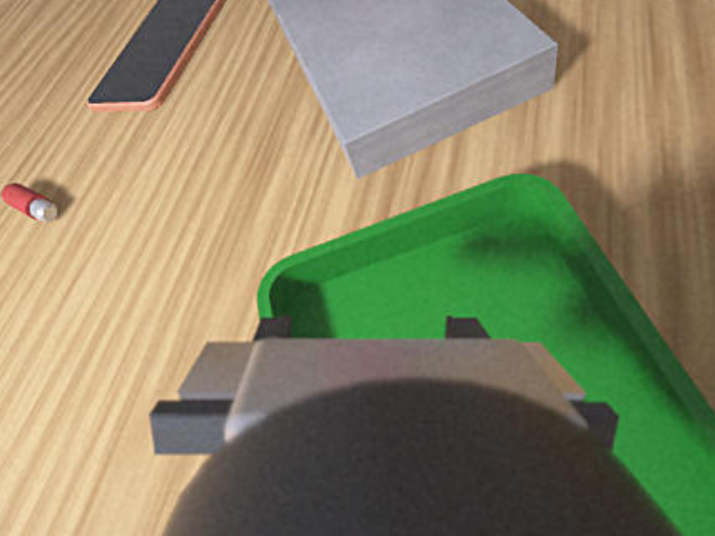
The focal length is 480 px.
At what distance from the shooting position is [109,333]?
24.8 cm

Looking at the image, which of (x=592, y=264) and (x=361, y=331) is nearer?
(x=592, y=264)

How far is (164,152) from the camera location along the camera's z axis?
315 mm

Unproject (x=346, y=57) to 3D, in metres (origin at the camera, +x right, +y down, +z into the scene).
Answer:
(-0.006, -0.119, 0.270)

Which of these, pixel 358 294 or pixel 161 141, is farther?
pixel 161 141

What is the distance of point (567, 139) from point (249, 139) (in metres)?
0.182

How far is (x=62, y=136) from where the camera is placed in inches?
14.11

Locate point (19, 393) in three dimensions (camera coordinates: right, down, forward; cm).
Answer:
(-17.8, 6.6, 24.2)

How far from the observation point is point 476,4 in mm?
264

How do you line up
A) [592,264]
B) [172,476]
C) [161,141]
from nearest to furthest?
1. [592,264]
2. [172,476]
3. [161,141]

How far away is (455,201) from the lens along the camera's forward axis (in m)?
0.205

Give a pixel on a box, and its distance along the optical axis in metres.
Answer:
(401, 45), 0.262 metres

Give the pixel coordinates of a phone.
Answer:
(159,49)

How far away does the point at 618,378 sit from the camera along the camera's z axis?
17.5 centimetres

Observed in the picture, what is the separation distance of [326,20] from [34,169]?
0.241 meters

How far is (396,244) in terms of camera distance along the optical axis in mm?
217

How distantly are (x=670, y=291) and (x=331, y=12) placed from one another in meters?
0.242

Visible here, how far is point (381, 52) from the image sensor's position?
0.264 m

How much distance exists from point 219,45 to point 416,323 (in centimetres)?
28.6

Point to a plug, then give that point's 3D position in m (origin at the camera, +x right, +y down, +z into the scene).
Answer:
(29,202), at (-0.213, -0.042, 0.300)
